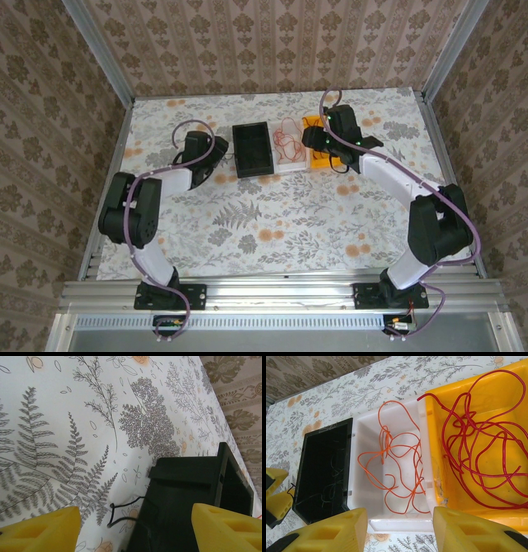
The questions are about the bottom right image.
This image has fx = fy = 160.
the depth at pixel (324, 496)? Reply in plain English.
I'd say 12.1 inches.
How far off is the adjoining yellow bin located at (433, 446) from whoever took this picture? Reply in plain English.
Roughly 7.3 inches.
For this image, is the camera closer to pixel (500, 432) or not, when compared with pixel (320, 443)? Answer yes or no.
Yes.
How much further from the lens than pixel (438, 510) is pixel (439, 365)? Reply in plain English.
Around 9.0 inches, I think.
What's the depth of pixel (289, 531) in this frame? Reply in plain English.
Pixel (289, 531) sits about 14.2 inches away.
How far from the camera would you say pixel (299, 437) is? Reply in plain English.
Estimated at 18.0 inches.
